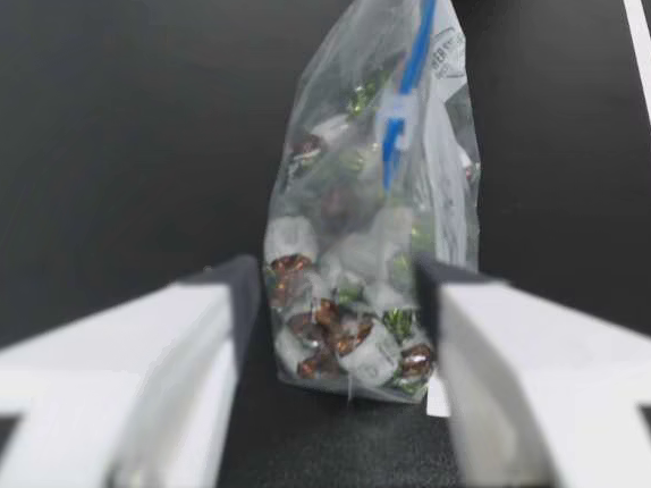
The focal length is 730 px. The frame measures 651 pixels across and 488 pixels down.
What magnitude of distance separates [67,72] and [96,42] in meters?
0.029

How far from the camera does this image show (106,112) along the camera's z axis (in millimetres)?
372

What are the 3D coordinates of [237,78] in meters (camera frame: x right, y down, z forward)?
(-0.047, -0.089, 0.390)

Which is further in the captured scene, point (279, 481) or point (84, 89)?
point (84, 89)

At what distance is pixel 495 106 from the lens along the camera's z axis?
1.249ft

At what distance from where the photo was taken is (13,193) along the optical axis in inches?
13.27

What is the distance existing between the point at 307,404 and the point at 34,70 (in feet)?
0.802

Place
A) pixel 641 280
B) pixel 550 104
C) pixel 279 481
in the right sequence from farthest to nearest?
pixel 550 104 > pixel 641 280 > pixel 279 481

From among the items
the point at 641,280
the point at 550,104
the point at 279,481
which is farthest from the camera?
the point at 550,104

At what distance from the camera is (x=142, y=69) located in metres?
0.394

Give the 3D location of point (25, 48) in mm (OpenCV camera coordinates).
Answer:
(-166, -109, 403)

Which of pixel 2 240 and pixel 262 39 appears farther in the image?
pixel 262 39

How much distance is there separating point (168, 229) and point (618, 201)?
21.1 cm

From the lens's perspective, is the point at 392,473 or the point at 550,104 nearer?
the point at 392,473

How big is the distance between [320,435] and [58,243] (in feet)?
0.478

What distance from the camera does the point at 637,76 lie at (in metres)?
0.398

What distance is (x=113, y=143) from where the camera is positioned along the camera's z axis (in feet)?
1.177

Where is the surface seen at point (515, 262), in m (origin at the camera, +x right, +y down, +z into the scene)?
(0.084, 0.008, 0.318)

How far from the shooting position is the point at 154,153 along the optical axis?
1.165 feet

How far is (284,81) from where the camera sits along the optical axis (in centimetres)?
39.0

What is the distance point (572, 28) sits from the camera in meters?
0.424

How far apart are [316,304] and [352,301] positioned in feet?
0.044
